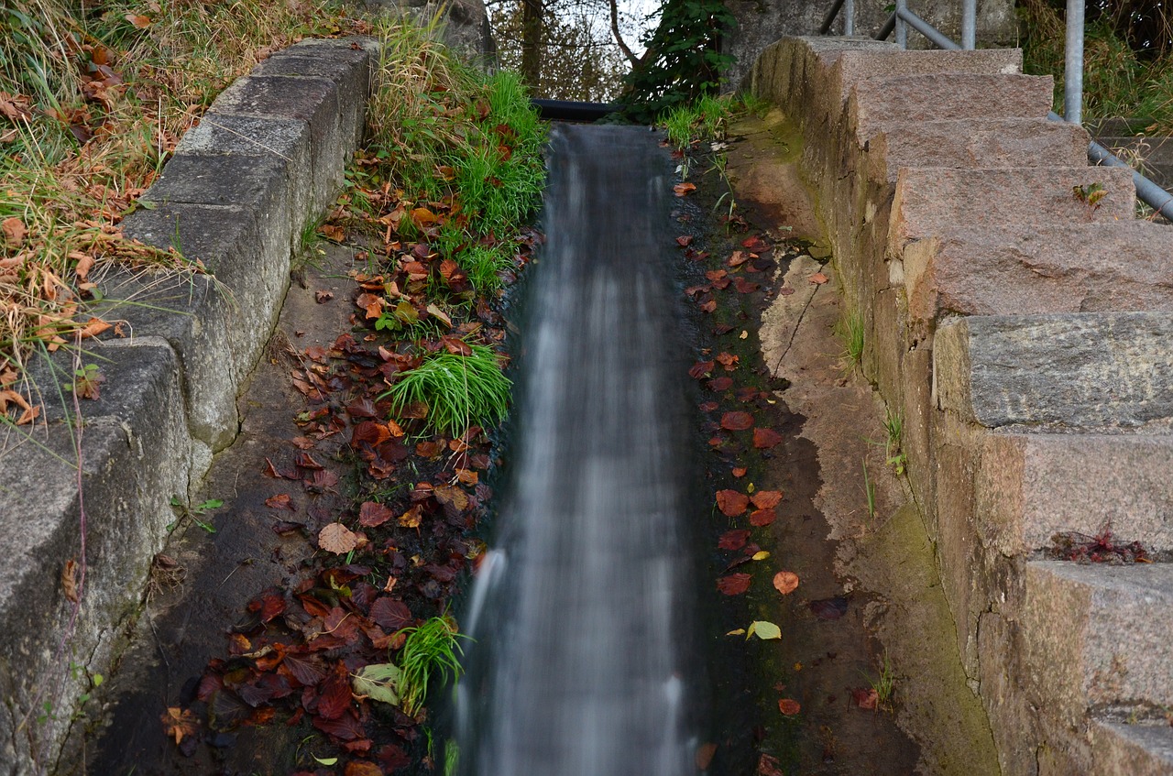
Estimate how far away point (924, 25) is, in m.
4.19
